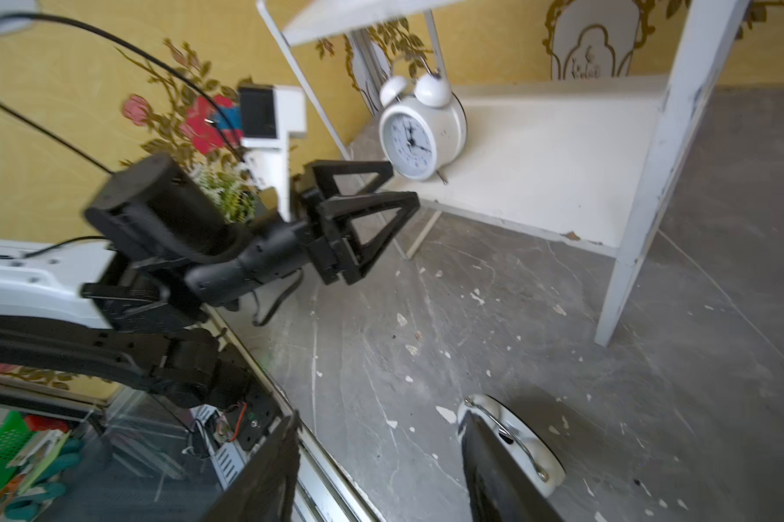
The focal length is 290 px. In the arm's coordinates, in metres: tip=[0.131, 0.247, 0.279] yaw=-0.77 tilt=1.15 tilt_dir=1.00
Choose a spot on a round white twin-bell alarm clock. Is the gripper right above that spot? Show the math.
Round white twin-bell alarm clock: pixel (423, 120)
Where the gripper would land: (490, 477)
Offset right in the image ≈ 0.022 m (measured parallel to the ground, though from here the point appears left of the landing spot)
Offset up in the image ≈ 0.242 m
Image right, in the arm's axes = (cos(yaw), sin(yaw)) = (cos(-0.77), sin(-0.77)) = (0.718, -0.696)
Image up, in the arm's axes = (-sin(yaw), cos(yaw)) = (0.696, 0.718)
Move = offset right × image right + offset up × image up = 0.022 × (0.718, -0.696) + 0.242 × (0.696, 0.718) = (0.184, 0.158) m
Target = tip + move = (0.131, 0.247) + (0.184, 0.158) = (0.315, 0.405) m
Length of the move = √(0.184² + 0.158²) = 0.243 m
Lined up (within 0.02 m)? 0.243 ≥ 0.02, so no
